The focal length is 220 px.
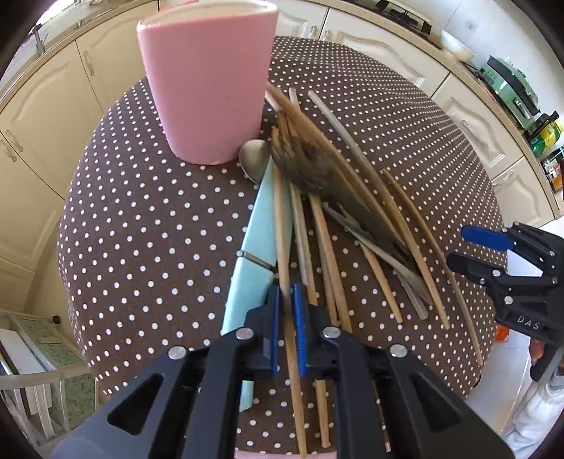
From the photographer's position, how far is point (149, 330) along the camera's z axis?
0.347 ft

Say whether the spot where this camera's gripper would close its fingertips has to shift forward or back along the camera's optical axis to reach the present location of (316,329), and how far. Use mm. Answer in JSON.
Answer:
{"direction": "back", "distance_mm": 46}

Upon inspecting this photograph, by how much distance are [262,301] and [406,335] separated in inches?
4.44

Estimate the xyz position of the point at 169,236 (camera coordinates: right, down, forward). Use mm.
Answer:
(-75, -1, 129)

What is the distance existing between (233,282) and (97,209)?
128mm

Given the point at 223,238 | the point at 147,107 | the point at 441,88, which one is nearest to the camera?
the point at 223,238

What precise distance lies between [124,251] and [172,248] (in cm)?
3.8

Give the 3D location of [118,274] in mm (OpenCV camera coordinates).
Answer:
(-109, 24, 113)

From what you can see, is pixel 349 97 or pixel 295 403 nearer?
pixel 295 403

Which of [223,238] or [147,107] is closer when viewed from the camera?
[223,238]

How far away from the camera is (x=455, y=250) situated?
17.0 cm

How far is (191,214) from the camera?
137mm

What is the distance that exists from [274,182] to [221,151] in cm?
4.7

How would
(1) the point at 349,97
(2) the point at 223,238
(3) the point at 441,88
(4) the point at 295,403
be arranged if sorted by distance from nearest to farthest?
(4) the point at 295,403 → (2) the point at 223,238 → (1) the point at 349,97 → (3) the point at 441,88

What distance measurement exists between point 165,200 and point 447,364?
0.273 m

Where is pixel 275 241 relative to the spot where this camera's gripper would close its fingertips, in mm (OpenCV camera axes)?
(-4, -32, -3)

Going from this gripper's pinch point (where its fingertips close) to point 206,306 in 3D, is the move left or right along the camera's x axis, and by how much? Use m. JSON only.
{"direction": "left", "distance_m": 0.045}

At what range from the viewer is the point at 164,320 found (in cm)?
11.0

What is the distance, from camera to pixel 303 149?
0.146 meters

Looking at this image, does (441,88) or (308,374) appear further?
(441,88)

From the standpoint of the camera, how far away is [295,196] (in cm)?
13.7

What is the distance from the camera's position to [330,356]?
7.1 centimetres

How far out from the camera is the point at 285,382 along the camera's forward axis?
10.9cm

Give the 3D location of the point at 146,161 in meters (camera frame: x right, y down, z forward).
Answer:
(-0.112, -0.062, 0.144)

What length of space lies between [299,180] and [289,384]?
0.128 m

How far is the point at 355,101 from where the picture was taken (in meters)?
0.214

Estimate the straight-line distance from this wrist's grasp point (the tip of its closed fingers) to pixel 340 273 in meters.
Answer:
0.039
